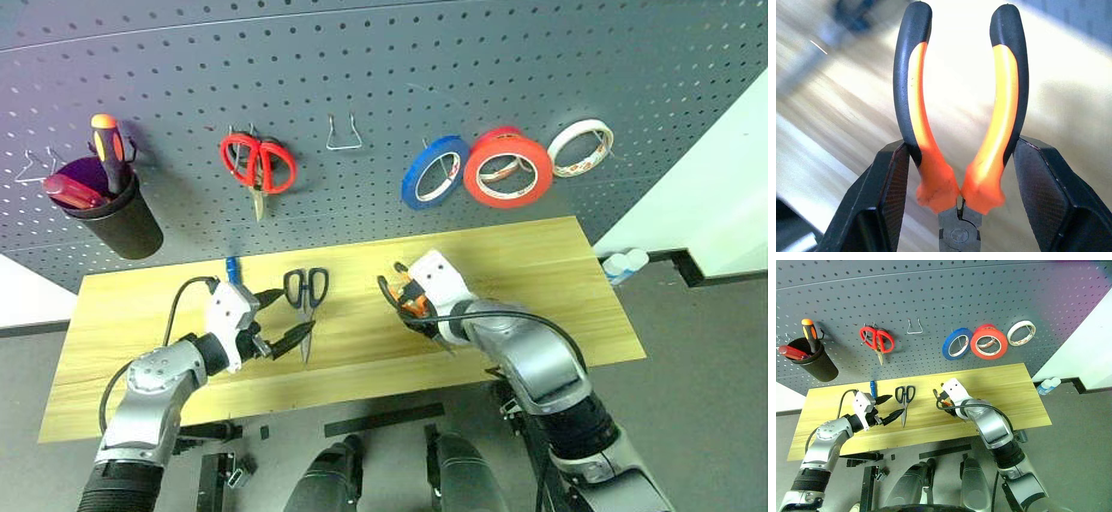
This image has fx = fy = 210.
Quick one: depth of the surface at x=1002, y=137, in cm? Answer: 8.1 centimetres
Could you check which is nearer to the camera, the surface at x=850, y=100 or the orange-handled pliers at x=988, y=152? Answer: the orange-handled pliers at x=988, y=152
How far is the surface at x=980, y=192 from me, looking through this camera, in cm? Answer: 8.3 centimetres
farther from camera: the surface at x=860, y=142 or the surface at x=991, y=143? Answer: the surface at x=860, y=142
Distance from the surface at x=860, y=142 to the orange-handled pliers at x=988, y=152, in cm? Answer: 14.6 centimetres
I want to know how far the surface at x=881, y=36 is from the camera. In cm, please. Answer: 21.6 centimetres
Guess how far the surface at x=1066, y=185 is from the lens. In cm, please. Answer: 6.2 centimetres
